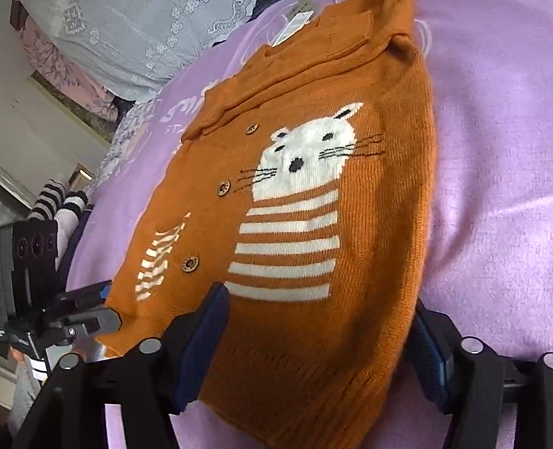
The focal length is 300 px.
How much extra distance from the camera does point (298,419) have compared with point (102,371)? Reply in plain English.
Close to 2.0 cm.
I'm trying to tell which is farther from the camera, point (272,239) or point (271,324). Reply in plain English.
Point (272,239) is more distant.
Can you tell how far point (361,51) is from the camera? Reply in plain English.
20.0 cm or so.
Give an estimate of the distance between point (272,239) and point (482,285). Reply in plain English.
They're about 10.2 cm apart.
What is the depth value of point (482,285)? Reply in plain English.
I'd estimate 7.8 cm.
Tell me how far into the scene point (351,357) sits, measured from the camera. Reply in plain English.
Approximately 9.4 cm.
what is distance between point (102,371) and point (351,357)
Reply in plain English.
Roughly 8.1 cm.
